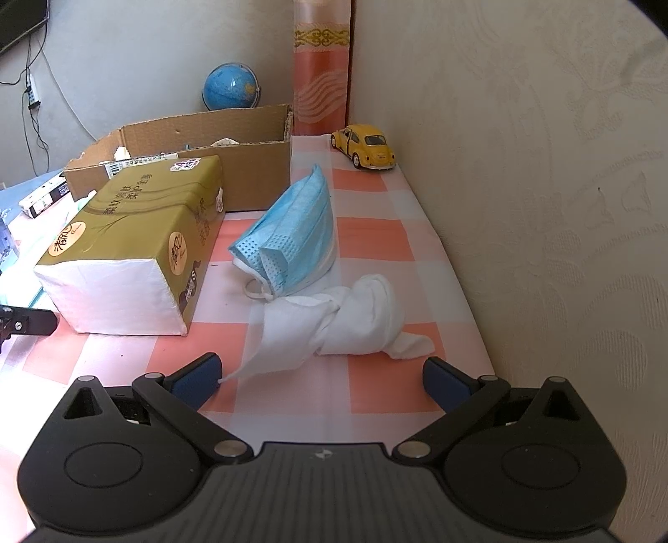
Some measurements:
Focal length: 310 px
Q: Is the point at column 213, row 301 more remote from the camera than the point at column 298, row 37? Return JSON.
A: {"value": false}
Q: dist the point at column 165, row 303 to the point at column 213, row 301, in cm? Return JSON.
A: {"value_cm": 4.3}
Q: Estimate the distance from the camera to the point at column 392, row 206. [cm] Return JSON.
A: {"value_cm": 28.0}
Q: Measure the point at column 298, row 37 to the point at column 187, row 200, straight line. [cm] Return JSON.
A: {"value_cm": 72.3}
